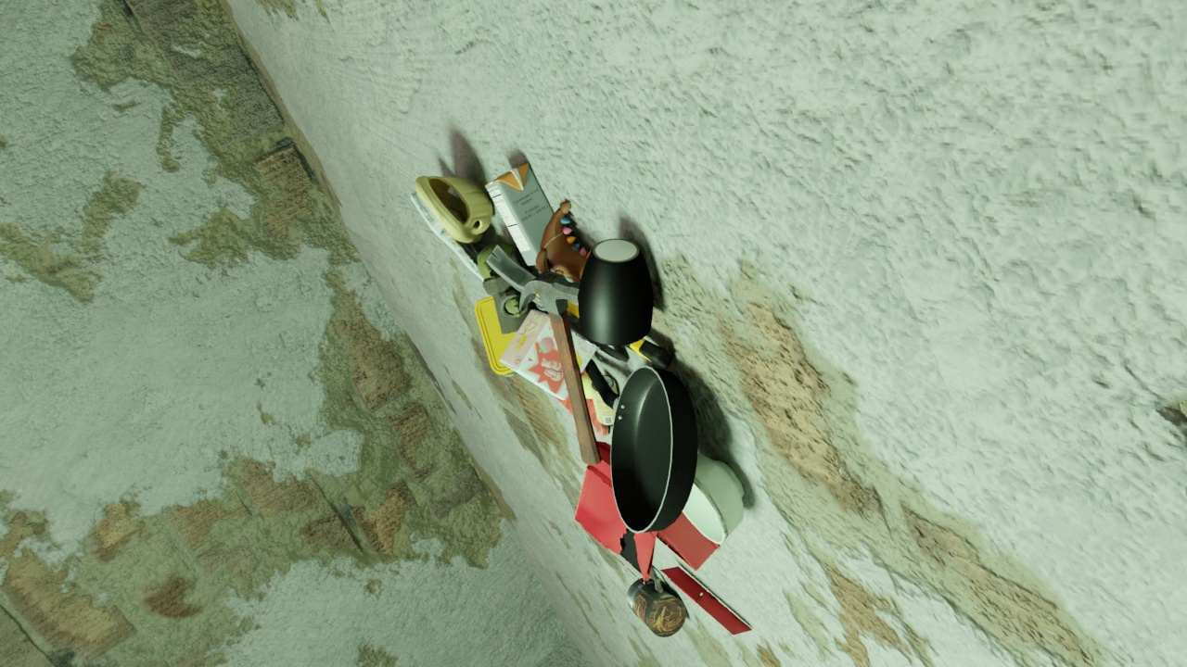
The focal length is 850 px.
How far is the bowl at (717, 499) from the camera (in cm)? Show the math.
Edge pixels: (726, 464), (705, 537)
True span ≈ 9.6 cm
Span in pixels = √((726 − 705)² + (537 − 464)²) = 76 px
Distance from the camera = focal length × true span ÷ span in pixels = 850 × 9.6 ÷ 76 = 107.4 cm
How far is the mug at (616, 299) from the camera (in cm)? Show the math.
Edge pixels: (615, 238), (616, 346)
True span ≈ 12.2 cm
Span in pixels = √((616 − 615)² + (346 − 238)²) = 108 px
Distance from the camera = focal length × true span ÷ span in pixels = 850 × 12.2 ÷ 108 = 96.0 cm
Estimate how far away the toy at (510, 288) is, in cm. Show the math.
Edge pixels: (484, 247), (515, 330)
True span ≈ 13.8 cm
Span in pixels = √((515 − 484)² + (330 − 247)²) = 89 px
Distance from the camera = focal length × true span ÷ span in pixels = 850 × 13.8 ÷ 89 = 131.8 cm
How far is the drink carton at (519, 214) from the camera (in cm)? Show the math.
Edge pixels: (492, 180), (535, 264)
True span ≈ 12.5 cm
Span in pixels = √((535 − 492)² + (264 − 180)²) = 94 px
Distance from the camera = focal length × true span ÷ span in pixels = 850 × 12.5 ÷ 94 = 113.0 cm
